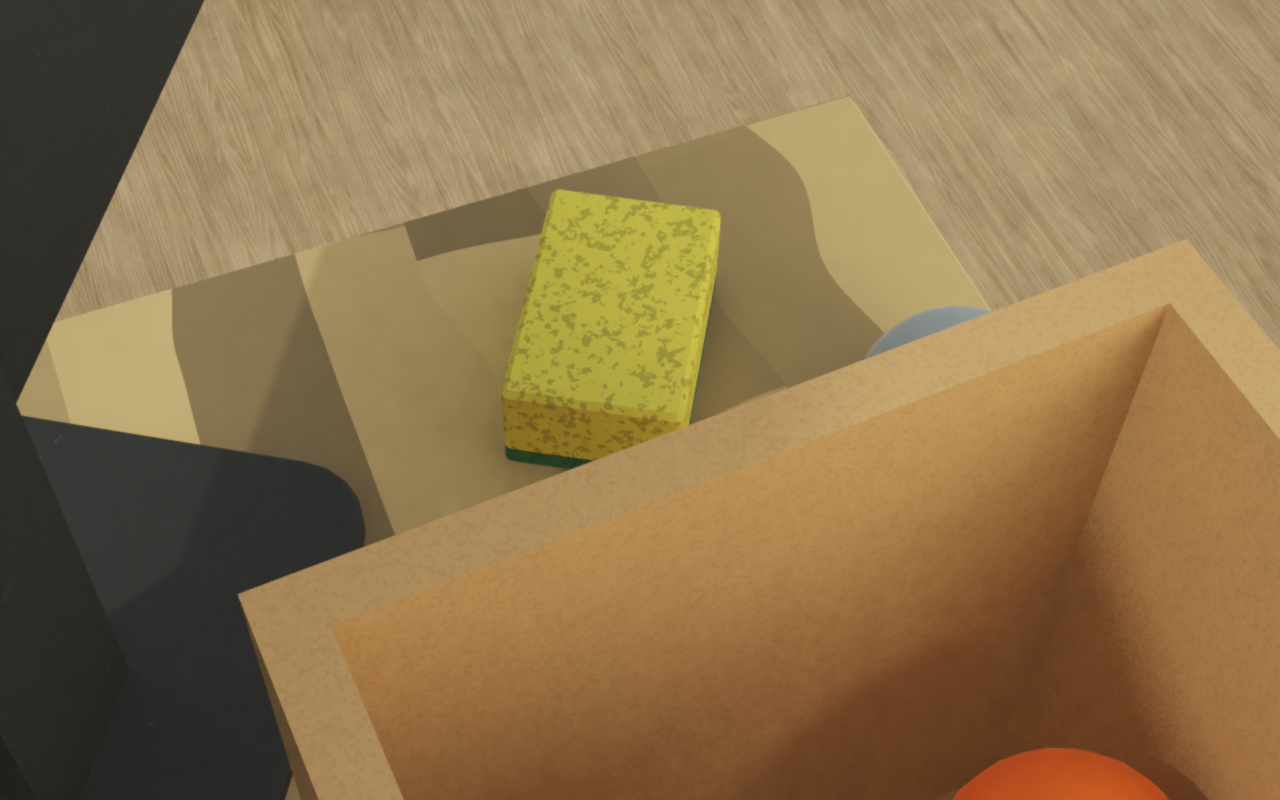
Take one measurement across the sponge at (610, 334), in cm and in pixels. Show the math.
True size ≈ 5.9 cm
Edges: (520, 318), (702, 351)
Size in the image = √((702 − 520)² + (351 − 318)²) = 185 px
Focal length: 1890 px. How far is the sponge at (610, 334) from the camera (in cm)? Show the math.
Distance = focal length × true size ÷ size in the image = 1890 × 5.9 ÷ 185 = 60.3 cm
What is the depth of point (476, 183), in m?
1.792
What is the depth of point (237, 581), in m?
0.576
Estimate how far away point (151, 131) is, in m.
1.825
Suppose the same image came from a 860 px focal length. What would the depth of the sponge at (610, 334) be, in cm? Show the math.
Distance = focal length × true size ÷ size in the image = 860 × 5.9 ÷ 185 = 27.4 cm
